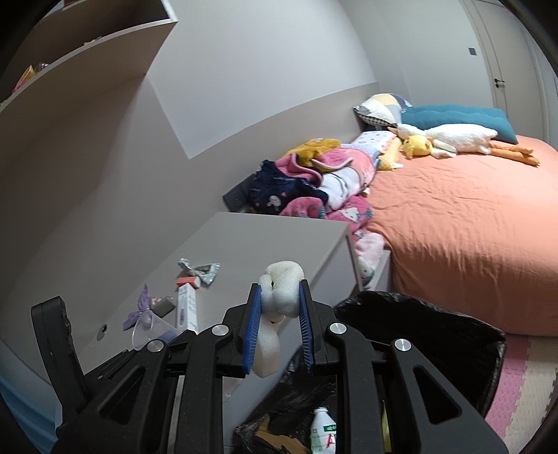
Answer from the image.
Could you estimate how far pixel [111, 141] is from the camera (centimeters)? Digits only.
43.4
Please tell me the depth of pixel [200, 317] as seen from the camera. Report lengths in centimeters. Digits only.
36.3
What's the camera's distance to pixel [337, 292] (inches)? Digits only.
16.6
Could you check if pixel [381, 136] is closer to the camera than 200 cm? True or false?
True.
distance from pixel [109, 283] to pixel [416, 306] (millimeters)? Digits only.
778
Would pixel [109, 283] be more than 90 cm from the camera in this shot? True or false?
False.
